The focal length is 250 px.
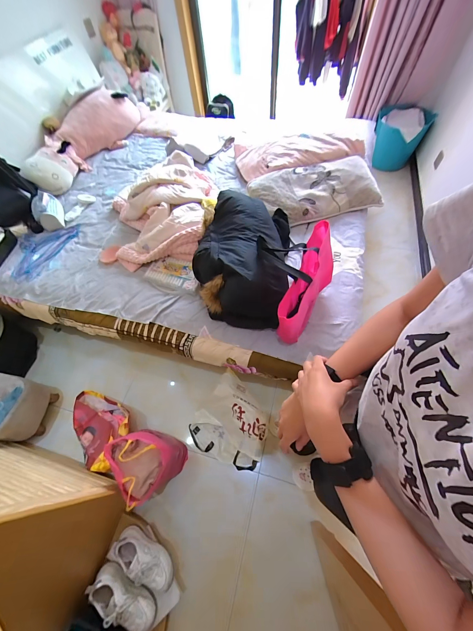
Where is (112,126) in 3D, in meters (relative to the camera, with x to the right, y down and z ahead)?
(-0.781, -1.191, 1.551)

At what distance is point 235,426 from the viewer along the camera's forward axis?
1118 millimetres

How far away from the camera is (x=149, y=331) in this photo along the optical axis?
1.02 meters

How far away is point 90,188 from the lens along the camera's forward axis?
1.45 metres

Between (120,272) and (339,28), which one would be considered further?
(339,28)

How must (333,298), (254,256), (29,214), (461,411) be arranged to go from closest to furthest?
1. (461,411)
2. (254,256)
3. (333,298)
4. (29,214)

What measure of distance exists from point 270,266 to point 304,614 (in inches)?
50.08

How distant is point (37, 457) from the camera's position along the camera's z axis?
41.90 inches

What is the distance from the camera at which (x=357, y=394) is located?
406mm

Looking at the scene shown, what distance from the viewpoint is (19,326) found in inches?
55.46

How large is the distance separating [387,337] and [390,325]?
2.0 cm

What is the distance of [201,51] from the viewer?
1867 mm

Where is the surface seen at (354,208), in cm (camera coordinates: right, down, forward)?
(56.2, -51.2, 117.4)

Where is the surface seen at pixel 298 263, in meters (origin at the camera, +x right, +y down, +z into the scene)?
(0.285, -0.239, 1.136)

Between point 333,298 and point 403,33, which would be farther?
point 403,33

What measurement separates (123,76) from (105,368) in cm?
192.8

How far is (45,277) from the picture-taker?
3.727ft

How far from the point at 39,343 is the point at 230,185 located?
4.843ft

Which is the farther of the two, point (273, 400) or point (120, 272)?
point (273, 400)

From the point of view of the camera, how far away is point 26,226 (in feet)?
4.10

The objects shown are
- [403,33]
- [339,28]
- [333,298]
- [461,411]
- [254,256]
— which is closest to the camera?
[461,411]

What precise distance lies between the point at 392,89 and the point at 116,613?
2969mm

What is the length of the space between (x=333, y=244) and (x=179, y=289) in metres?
0.71
